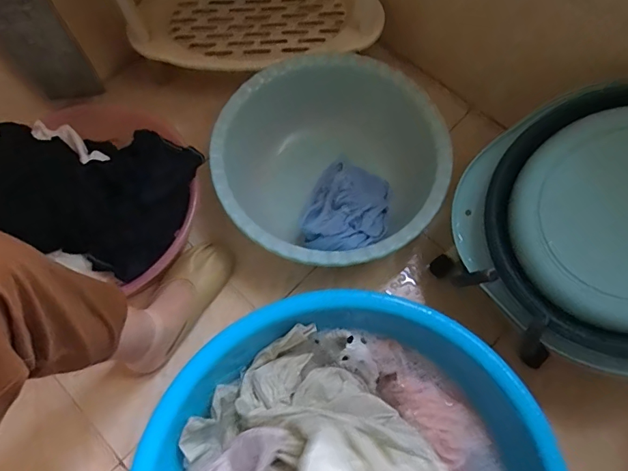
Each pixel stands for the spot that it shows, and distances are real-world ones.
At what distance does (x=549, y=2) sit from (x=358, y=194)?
399mm

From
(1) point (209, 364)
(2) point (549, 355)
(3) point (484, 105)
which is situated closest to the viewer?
(1) point (209, 364)

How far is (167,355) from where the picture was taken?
0.716m

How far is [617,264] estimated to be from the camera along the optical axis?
0.538m

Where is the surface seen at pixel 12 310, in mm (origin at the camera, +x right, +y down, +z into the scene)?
(-227, 57, 339)

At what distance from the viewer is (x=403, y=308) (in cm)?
58.3

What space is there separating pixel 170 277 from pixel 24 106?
0.407 m

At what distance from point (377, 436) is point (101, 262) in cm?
46.0

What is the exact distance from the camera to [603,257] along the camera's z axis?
54.7 cm

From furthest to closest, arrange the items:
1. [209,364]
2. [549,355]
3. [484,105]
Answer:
[484,105] > [549,355] > [209,364]

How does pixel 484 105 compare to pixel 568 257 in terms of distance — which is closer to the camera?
pixel 568 257

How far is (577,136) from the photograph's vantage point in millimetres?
579

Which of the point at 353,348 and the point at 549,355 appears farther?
the point at 549,355

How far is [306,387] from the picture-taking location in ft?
1.973

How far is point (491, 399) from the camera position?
0.611 m

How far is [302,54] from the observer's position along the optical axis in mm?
836

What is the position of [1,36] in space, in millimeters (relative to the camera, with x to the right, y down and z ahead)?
(-485, -309, 699)

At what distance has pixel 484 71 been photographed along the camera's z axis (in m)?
0.775

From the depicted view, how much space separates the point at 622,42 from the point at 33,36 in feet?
2.905

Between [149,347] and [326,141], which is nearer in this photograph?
[149,347]

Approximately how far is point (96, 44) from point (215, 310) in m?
0.568

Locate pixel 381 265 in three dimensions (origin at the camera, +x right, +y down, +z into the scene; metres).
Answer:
(0.117, 0.053, 0.781)

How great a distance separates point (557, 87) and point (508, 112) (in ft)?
0.275
